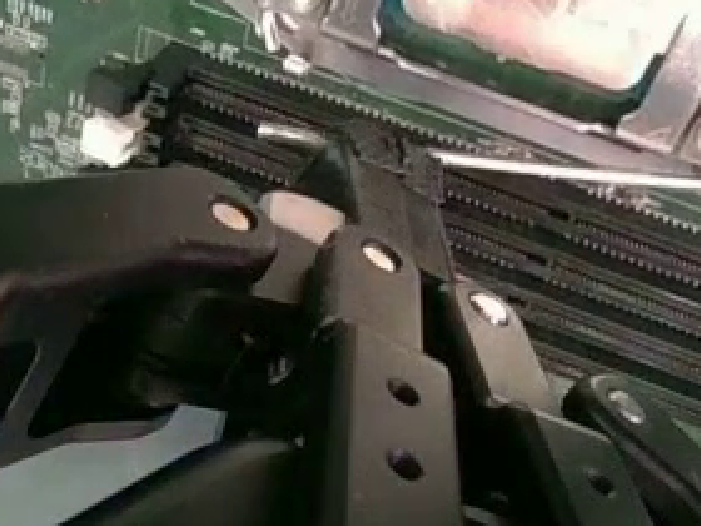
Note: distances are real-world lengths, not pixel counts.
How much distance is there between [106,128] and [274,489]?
10.1 centimetres

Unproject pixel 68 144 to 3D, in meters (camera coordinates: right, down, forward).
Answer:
(-0.056, -0.024, 0.194)

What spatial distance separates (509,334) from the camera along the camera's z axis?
0.124 metres

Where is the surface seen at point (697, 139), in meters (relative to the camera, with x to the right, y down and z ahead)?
(0.053, -0.019, 0.154)

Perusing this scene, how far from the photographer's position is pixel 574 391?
0.400ft

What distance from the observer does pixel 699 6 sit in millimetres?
142

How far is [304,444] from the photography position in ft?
0.287

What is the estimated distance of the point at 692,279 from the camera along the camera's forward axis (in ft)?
0.574

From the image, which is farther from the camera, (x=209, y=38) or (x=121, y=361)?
(x=209, y=38)

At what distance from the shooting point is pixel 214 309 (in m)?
0.106

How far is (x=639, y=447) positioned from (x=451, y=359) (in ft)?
0.075

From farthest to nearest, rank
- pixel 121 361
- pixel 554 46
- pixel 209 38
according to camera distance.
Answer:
pixel 209 38, pixel 554 46, pixel 121 361

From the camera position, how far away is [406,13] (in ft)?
0.506

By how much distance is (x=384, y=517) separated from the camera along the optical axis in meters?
0.075

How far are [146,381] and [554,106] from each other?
85mm

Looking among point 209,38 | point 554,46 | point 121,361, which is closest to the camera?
point 121,361

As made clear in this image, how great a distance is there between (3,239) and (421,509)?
4.3 centimetres

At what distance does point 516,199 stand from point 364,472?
10.3cm

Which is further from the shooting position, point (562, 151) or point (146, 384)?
point (562, 151)

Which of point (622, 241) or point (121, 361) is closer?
point (121, 361)

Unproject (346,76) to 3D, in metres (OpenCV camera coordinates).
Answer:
(-0.001, -0.032, 0.169)

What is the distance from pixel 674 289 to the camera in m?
0.177

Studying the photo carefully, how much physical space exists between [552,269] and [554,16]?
51 mm
